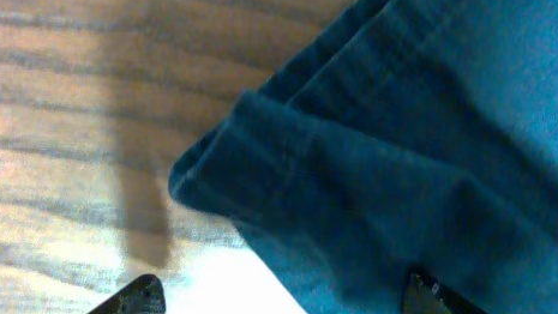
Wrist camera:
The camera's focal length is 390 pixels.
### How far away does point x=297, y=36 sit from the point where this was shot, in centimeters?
9.5 centimeters

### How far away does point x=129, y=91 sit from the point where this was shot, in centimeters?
9.6 centimeters

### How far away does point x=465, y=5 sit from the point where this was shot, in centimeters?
9.2 centimeters

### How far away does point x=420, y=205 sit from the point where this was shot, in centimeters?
10.1 centimeters

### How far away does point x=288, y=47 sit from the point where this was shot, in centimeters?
9.5 centimeters

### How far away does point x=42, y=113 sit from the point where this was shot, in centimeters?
9.6 centimeters

